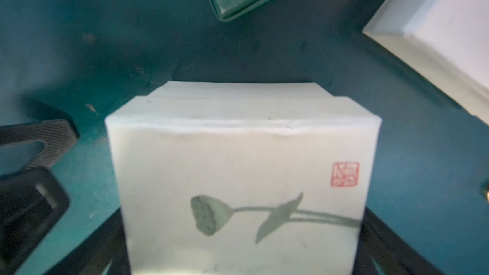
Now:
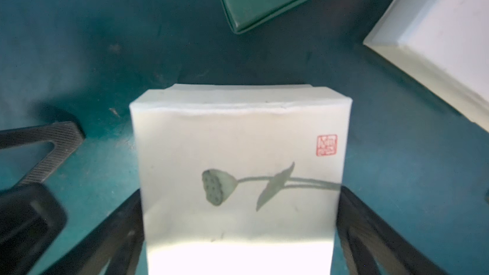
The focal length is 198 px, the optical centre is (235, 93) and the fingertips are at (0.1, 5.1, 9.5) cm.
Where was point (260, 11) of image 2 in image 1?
out of view
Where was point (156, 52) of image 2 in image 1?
[136, 42]
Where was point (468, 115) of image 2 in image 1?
[469, 109]
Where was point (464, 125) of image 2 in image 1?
[464, 118]
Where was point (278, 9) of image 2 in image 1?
out of view
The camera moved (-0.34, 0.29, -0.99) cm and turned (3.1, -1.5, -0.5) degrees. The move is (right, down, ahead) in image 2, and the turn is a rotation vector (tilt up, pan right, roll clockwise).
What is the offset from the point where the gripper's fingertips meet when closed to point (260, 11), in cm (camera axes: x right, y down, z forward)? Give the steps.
Same point in image 1: out of view, so can't triangulate
Depth by eye ~ 8.4 cm
Right of the camera ~ 1.0 cm
Down from the camera ~ -3.2 cm
From the fingertips = (right, down, depth) - fingertips = (1.0, -3.2, 8.4) - (0.1, 5.1, 9.5) = (0.9, -8.3, -1.1) cm
Would closing now pinch that exact spot? no
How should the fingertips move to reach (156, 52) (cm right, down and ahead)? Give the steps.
Same point in image 1: (136, 42)
Lens distortion: small
Corrected for the turn = (136, 42) rotated by (-3.1, 1.5, 0.5) degrees = (144, 53)
Shift in x = 144 - 156 = -12 px
Pixels from centre = 144 - 235 = -91 px
Depth = (focal length * move right - pixels from centre * move ahead) / shift = (198 * (-0.34) - (-91) * (-0.99)) / (-12) = (-67.32 - 90.09) / (-12) = -157.41 / (-12) = 13.1 cm
Right of the camera ~ -5.2 cm
Down from the camera ~ -2.5 cm
From the fingertips = (right, down, depth) - fingertips = (-5.2, -2.5, 13.1) - (0.1, 5.1, 9.5) = (-5.3, -7.6, 3.6) cm
Would closing now pinch that exact spot? no
